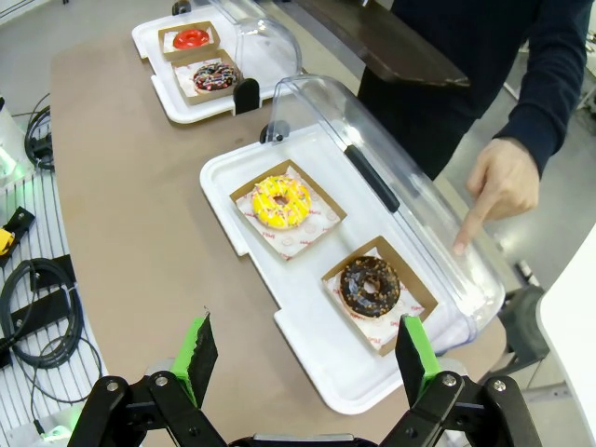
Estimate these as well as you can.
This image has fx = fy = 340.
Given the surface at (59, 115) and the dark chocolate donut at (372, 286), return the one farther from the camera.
surface at (59, 115)
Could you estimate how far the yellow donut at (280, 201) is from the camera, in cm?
52.8
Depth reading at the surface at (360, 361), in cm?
45.3
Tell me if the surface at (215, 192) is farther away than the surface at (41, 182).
no
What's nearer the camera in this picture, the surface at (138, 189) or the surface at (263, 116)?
surface at (138, 189)
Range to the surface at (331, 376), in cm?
43.5
